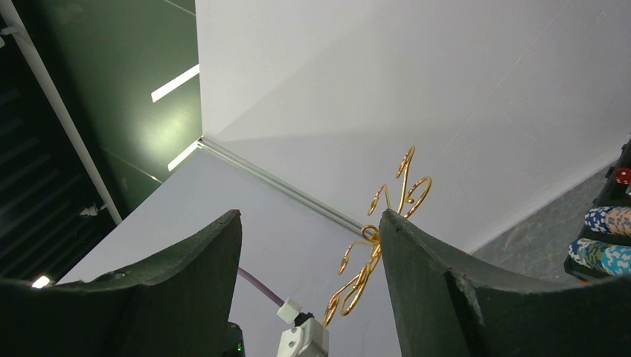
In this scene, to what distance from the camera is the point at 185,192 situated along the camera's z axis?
1030 mm

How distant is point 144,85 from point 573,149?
1485 millimetres

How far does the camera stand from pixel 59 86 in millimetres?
1616

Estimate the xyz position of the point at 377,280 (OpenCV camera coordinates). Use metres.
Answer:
(0.200, 0.316, 1.009)

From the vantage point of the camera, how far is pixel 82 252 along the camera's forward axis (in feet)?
8.327

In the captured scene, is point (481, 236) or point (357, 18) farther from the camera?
point (481, 236)

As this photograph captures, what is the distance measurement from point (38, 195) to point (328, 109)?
2.077 m

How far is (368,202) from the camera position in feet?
3.243

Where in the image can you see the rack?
(379,238)

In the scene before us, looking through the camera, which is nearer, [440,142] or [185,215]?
[440,142]

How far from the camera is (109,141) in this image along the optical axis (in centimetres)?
183.9

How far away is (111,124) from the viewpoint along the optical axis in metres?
1.704

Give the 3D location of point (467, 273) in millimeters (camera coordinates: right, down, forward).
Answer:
(37, 22, 76)

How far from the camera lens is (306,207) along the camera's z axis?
1099 millimetres

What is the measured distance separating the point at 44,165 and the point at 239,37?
181.5 cm

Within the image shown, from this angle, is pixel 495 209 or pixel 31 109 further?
pixel 31 109

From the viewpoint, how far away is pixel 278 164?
1061 millimetres

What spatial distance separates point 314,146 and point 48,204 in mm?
2043
